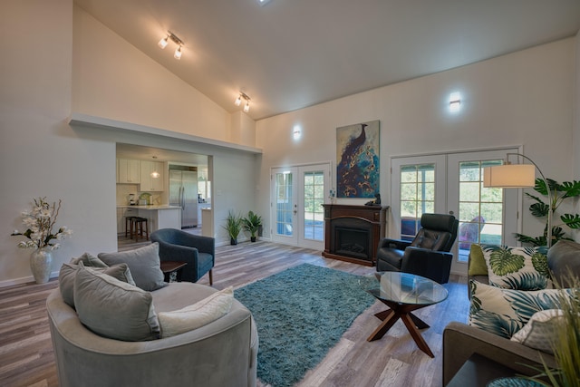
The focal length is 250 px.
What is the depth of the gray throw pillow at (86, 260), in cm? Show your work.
Opposite edges: (70, 260), (108, 266)
Physical span: about 25.8 cm
Apparent span = sqrt((108 - 70)^2 + (266 - 260)^2) = 38 px
Distance = focal length * physical span / apparent span = 250 * 25.8 / 38 = 169.7 cm
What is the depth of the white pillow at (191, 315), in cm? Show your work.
Opposite edges: (159, 327), (233, 300)
Physical span: about 39.1 cm
Apparent span = sqrt((233 - 159)^2 + (327 - 300)^2) = 79 px
Distance = focal length * physical span / apparent span = 250 * 39.1 / 79 = 123.7 cm
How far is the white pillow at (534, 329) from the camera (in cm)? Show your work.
Opposite edges: (557, 308), (544, 353)
Physical span: about 19.5 cm
Apparent span = sqrt((557 - 544)^2 + (353 - 308)^2) = 47 px
Distance = focal length * physical span / apparent span = 250 * 19.5 / 47 = 103.7 cm
